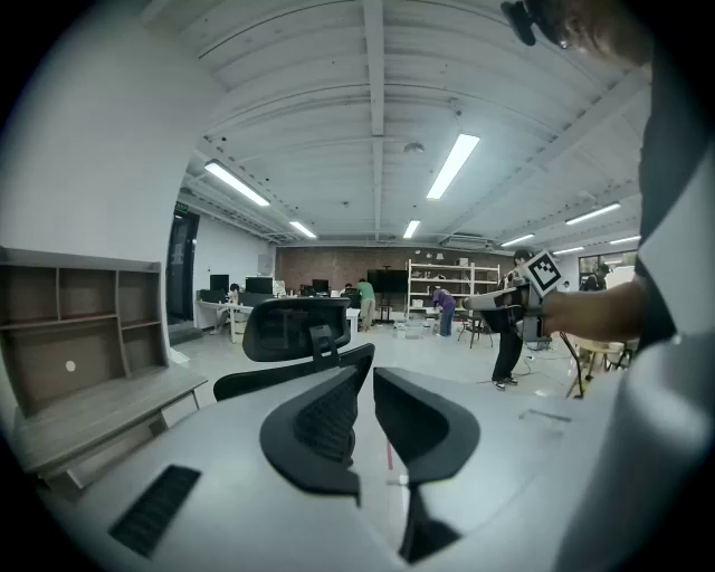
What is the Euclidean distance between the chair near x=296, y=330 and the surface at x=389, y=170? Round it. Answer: 264 centimetres
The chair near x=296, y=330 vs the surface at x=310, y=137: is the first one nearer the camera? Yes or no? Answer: yes
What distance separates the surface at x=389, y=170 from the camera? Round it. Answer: 222 centimetres
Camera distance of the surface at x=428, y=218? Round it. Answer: 380 centimetres
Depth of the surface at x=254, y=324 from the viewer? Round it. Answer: 41 centimetres
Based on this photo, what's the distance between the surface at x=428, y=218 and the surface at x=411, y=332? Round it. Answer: 283 centimetres
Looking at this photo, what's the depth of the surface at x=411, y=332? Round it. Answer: 396 centimetres
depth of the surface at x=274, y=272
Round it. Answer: 510 centimetres
